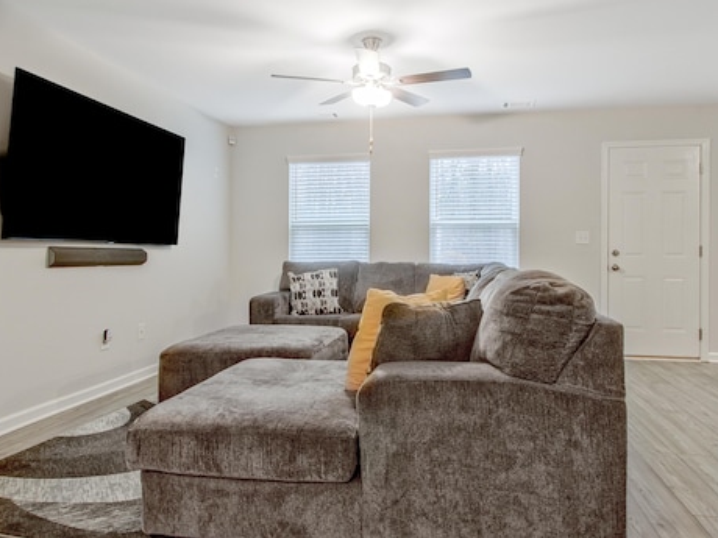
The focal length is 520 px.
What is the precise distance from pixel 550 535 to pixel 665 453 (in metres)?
1.55

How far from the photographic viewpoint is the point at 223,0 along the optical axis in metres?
2.83

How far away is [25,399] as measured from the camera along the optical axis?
9.81 feet

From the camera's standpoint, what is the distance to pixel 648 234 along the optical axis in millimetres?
5108

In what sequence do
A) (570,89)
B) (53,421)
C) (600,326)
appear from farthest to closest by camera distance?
1. (570,89)
2. (53,421)
3. (600,326)

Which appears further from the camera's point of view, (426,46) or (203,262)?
(203,262)

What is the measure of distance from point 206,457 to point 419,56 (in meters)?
3.09

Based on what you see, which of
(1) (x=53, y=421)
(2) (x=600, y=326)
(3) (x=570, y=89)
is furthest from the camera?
(3) (x=570, y=89)

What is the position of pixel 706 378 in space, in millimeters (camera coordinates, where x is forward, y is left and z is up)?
(4317, -2785, -880)

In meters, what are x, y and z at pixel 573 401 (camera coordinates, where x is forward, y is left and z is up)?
(1.47, -0.59, -0.37)

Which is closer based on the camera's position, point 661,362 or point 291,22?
point 291,22

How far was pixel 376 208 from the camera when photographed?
5.47 m

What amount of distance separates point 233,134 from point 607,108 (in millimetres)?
3774

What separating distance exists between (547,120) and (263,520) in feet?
15.5

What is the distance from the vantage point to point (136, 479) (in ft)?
7.29

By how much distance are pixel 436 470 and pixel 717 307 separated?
182 inches

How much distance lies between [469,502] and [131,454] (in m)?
1.06

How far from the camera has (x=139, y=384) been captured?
3.97m

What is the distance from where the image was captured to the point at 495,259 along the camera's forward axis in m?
5.33

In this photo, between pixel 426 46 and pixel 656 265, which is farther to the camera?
pixel 656 265

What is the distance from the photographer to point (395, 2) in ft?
9.44

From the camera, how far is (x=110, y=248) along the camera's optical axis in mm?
3705

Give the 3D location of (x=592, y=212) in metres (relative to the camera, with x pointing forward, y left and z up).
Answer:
(5.16, -2.25, 0.54)
